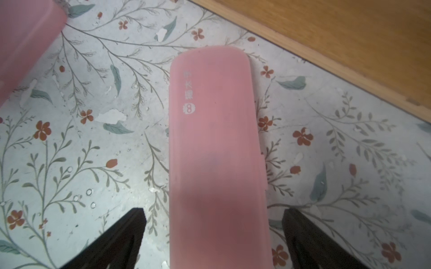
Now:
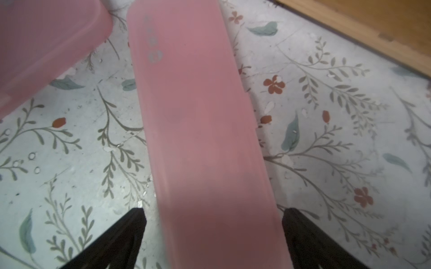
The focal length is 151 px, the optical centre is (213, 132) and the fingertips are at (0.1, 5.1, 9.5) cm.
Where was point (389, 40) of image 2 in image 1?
[416, 104]
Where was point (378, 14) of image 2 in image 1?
[405, 79]
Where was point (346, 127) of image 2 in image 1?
[372, 181]
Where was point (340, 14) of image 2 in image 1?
[367, 79]
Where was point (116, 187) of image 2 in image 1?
[159, 225]
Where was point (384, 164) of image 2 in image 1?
[412, 220]
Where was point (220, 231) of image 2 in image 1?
out of view
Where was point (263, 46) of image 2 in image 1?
[292, 99]
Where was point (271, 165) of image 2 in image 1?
[300, 214]
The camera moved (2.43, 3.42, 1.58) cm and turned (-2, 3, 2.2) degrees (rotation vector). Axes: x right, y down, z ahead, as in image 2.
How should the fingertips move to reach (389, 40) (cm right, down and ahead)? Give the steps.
In image 1: (416, 104)
Lens distortion: small
Corrected for the turn = (416, 104) rotated by (2, -3, -2.2) degrees = (395, 93)
Shift in y = 93 − 40 = 53 px
Pixels from centre = 93 − 132 = -39 px
Depth = (focal length × move down − pixels from centre × move ahead) ÷ shift = (151 × 3.42 − (-39) × 1.58) ÷ 53 = (516.42 − (-61.62)) ÷ 53 = 578.04 ÷ 53 = 10.9 cm
Right of the camera ≈ 12.8 cm
Down from the camera ≈ -6.2 cm
Offset = (right, down, depth) − fingertips = (12.8, -6.2, 10.9) − (0.1, 5.1, 9.5) = (12.7, -11.3, 1.4) cm
Would the fingertips close on that exact spot? no
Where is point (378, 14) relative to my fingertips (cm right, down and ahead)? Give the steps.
In image 1: (405, 79)
Lens distortion: small, but non-square pixels can throw off triangulation
Depth ≈ 12.0 cm
Right of the camera ≈ 13.2 cm
Down from the camera ≈ -8.8 cm
Offset = (right, down, depth) − fingertips = (13.2, -8.8, 12.0) − (0.1, 5.1, 9.5) = (13.1, -13.9, 2.5) cm
Would the fingertips close on that exact spot? no
